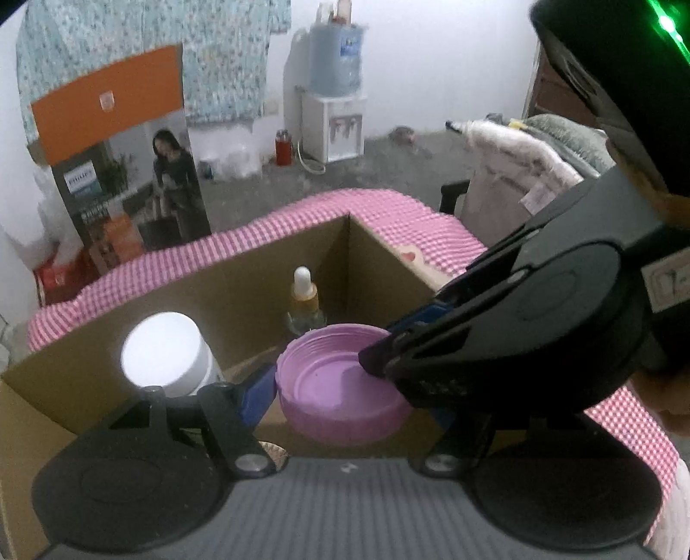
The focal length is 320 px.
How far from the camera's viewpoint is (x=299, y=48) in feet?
4.174

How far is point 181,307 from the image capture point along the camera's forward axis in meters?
0.199

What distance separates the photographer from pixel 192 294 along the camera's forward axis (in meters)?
0.199

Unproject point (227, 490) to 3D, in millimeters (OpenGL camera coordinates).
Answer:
(-24, -39, -51)

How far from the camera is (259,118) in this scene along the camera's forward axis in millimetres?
1453

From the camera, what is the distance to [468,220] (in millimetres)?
756

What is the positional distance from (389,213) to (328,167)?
1265 millimetres

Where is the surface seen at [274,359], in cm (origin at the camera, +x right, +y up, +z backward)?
(-6.4, -5.8, -27.4)

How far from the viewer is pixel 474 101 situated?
2.031 m

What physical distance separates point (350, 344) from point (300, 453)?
0.109 meters

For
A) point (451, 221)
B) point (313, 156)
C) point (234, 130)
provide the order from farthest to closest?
point (313, 156)
point (234, 130)
point (451, 221)

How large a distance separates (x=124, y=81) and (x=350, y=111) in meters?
1.132

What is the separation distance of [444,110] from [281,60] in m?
1.252

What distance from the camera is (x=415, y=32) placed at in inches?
56.98

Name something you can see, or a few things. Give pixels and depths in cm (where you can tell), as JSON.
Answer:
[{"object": "round purple plastic lid", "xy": [341, 388], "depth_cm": 15.0}, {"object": "open cardboard box", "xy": [268, 276], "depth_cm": 23.0}, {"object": "green dropper bottle", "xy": [304, 302], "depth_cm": 22.1}, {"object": "printed carton", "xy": [130, 172], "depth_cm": 74.0}, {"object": "white-capped bottle", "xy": [166, 356], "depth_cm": 15.0}, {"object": "water dispenser", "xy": [334, 86]}]

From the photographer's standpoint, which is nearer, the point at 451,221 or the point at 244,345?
the point at 244,345

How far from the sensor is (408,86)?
1.717m

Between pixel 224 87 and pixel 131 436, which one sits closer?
pixel 131 436
